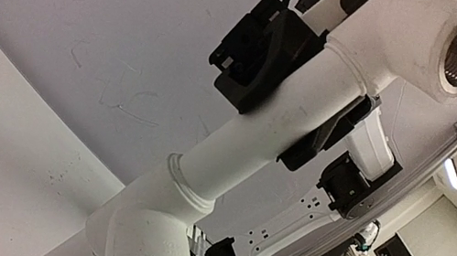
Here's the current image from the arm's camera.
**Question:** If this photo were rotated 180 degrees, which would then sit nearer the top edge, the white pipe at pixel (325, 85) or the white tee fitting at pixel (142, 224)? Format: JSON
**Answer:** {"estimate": "the white tee fitting"}

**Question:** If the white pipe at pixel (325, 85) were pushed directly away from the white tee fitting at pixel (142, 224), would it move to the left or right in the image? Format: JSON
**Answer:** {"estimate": "right"}

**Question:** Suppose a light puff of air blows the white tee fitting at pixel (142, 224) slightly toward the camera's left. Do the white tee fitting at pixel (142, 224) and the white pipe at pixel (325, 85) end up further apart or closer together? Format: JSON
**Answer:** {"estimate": "further apart"}

